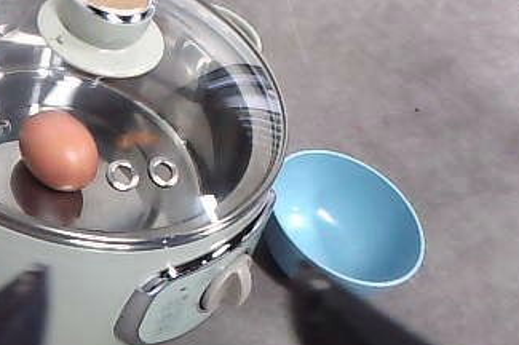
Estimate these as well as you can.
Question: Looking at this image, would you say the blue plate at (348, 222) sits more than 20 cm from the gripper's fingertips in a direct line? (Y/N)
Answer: Y

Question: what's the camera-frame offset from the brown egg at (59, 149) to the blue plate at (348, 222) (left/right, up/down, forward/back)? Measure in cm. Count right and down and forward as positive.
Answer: (20.5, 5.8, 11.3)

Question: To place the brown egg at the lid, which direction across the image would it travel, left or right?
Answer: right

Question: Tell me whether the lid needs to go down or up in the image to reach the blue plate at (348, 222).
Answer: down

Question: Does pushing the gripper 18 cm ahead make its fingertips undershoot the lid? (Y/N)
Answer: Y

